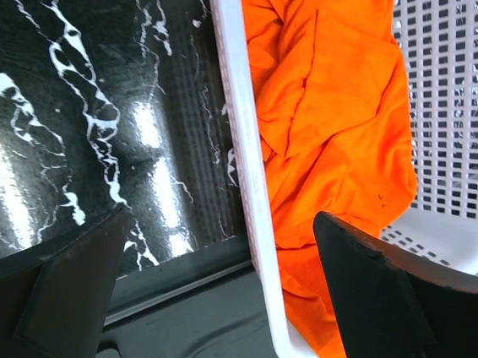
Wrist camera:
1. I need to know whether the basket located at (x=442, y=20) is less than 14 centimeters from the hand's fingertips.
No
